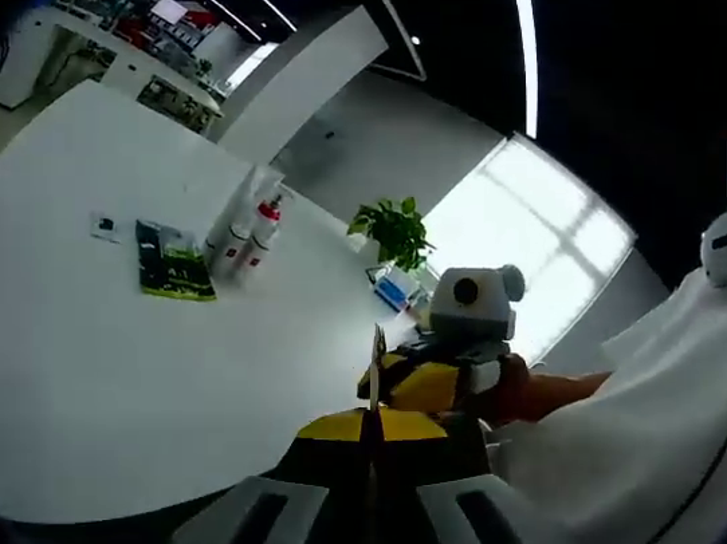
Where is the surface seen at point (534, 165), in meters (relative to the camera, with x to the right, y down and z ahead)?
(1.699, -1.075, 2.313)

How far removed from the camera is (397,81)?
3028 mm

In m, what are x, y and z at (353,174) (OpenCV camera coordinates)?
(-0.112, -1.066, 2.986)

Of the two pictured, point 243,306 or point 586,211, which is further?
point 586,211

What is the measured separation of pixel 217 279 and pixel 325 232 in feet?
2.782

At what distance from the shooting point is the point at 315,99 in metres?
2.462

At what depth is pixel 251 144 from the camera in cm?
241.0

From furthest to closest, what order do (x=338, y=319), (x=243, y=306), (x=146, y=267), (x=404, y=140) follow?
(x=404, y=140) > (x=338, y=319) > (x=243, y=306) > (x=146, y=267)

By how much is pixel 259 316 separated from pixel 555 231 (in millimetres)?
2639

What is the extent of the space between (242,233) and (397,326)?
0.666m

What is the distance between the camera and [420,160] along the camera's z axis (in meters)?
2.753

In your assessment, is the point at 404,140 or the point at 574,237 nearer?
the point at 574,237

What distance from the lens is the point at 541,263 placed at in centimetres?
217.4

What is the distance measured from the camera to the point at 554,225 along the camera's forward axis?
7.115 feet

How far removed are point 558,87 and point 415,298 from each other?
2.274 metres

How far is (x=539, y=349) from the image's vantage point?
2.050 metres

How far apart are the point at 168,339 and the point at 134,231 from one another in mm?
182

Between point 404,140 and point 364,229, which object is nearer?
point 364,229

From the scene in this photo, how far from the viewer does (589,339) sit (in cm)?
184.3

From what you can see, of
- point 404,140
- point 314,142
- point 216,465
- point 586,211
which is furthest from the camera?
point 314,142

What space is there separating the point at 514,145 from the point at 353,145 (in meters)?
1.790

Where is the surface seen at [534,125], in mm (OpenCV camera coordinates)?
(1483, -1293, 1900)

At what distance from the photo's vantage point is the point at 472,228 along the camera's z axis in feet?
8.171
